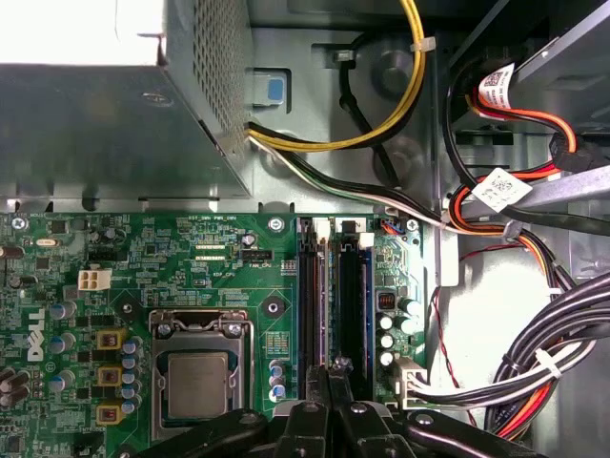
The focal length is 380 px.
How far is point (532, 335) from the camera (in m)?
0.157
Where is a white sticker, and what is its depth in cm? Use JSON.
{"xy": [500, 190], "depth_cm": 13.2}
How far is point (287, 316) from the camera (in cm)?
19.8
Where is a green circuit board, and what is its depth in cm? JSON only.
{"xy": [204, 267], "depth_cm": 19.7}
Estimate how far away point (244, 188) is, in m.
0.176
